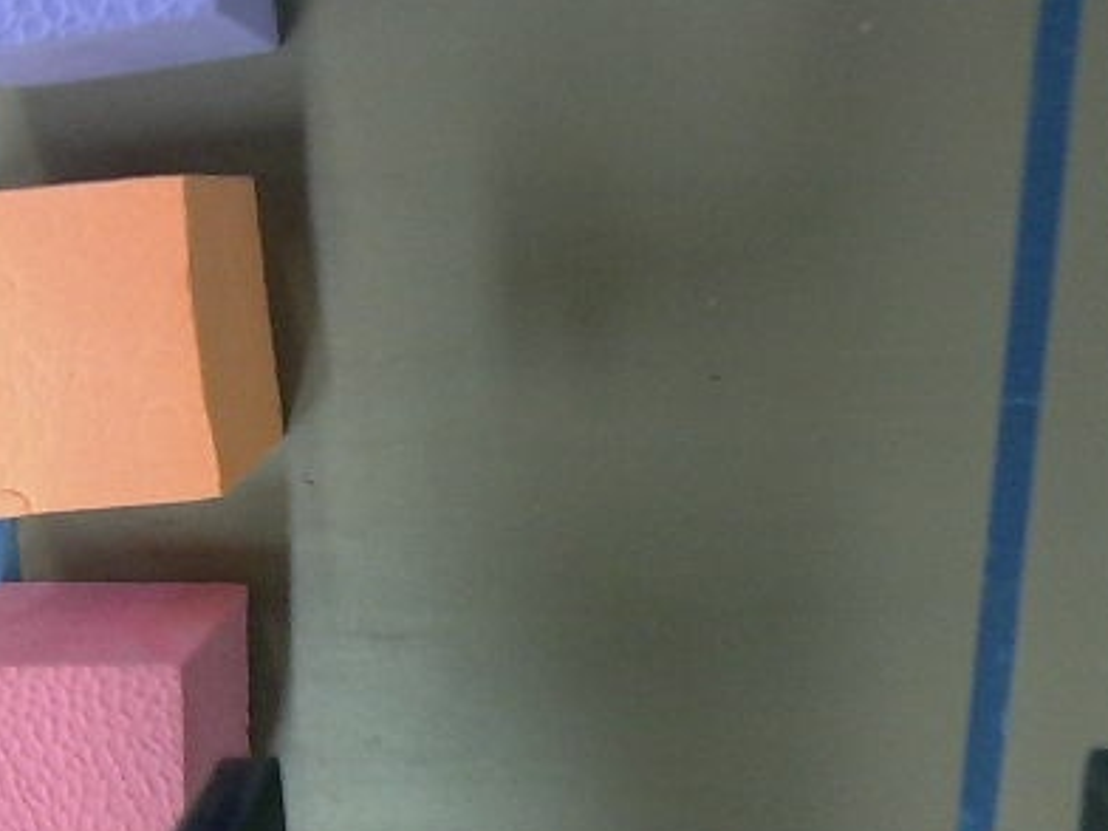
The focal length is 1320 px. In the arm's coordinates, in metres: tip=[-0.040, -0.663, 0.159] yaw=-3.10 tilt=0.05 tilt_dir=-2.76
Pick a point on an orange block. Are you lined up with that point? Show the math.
Orange block: pixel (74, 343)
Spot straight below the gripper: (620, 498)
Gap right in the picture: about -0.104 m
Gap up in the picture: about 0.044 m
Picture right, in the arm's axes = (cos(yaw), sin(yaw)) = (cos(-3.10), sin(-3.10)) = (-0.999, -0.042)
Picture up, in the arm's axes = (-sin(yaw), cos(yaw)) = (0.042, -0.999)
Move = gap right * picture right + gap up * picture up = -0.104 * (-0.999, -0.042) + 0.044 * (0.042, -0.999) = (0.106, -0.040) m
Goal = tip + move = (-0.040, -0.663) + (0.106, -0.040) = (0.066, -0.703) m
Distance to move = sqrt(0.106^2 + (-0.040)^2) = 0.113 m
Lined up (within 0.02 m)? 0.113 >= 0.02, so no
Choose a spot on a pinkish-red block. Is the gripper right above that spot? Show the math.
Pinkish-red block: pixel (57, 719)
Spot straight below the gripper: (620, 498)
Gap right in the picture: about -0.114 m
Gap up in the picture: about -0.029 m
Picture right, in the arm's axes = (cos(yaw), sin(yaw)) = (cos(-3.10), sin(-3.10)) = (-0.999, -0.042)
Picture up, in the arm's axes = (-sin(yaw), cos(yaw)) = (0.042, -0.999)
Move = gap right * picture right + gap up * picture up = -0.114 * (-0.999, -0.042) + (-0.029) * (0.042, -0.999) = (0.113, 0.034) m
Goal = tip + move = (-0.040, -0.663) + (0.113, 0.034) = (0.073, -0.629) m
Distance to move = sqrt(0.113^2 + 0.034^2) = 0.118 m
Lined up (within 0.02 m)? 0.118 >= 0.02, so no
